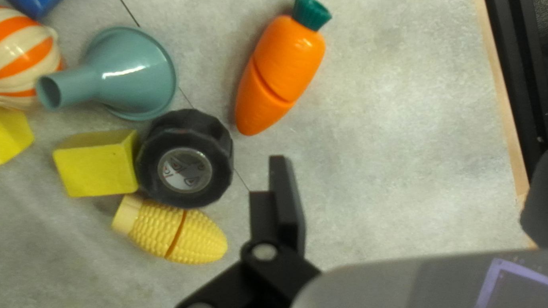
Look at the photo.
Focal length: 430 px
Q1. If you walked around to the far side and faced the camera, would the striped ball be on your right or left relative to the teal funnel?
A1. right

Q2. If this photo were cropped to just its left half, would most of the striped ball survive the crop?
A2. yes

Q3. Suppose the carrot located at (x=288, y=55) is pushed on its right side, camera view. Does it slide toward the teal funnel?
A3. yes

